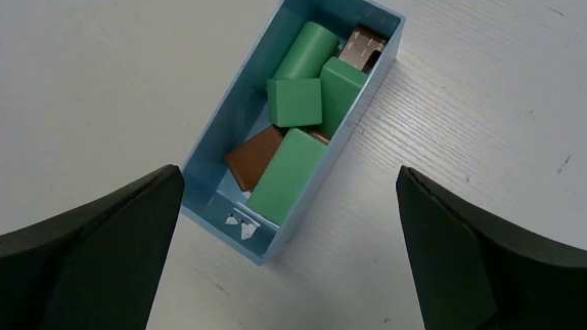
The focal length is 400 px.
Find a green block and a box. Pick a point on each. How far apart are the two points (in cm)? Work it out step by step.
Green block: at (283, 179), depth ≈ 25.7 cm
Box: at (214, 198), depth ≈ 30.1 cm
Offset in the image plane ≈ 5.8 cm
Depth offset = 30.1 - 25.7 = 4.4 cm
Total distance = √(offset in the image plane² + depth offset²) = √(5.8² + 4.4²) = 7.3 cm
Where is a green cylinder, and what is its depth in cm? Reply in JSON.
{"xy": [316, 43], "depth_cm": 28.2}
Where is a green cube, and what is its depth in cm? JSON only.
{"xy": [343, 82], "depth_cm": 25.0}
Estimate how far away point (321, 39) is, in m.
0.283
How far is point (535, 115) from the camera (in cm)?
28.2
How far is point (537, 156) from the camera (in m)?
0.278
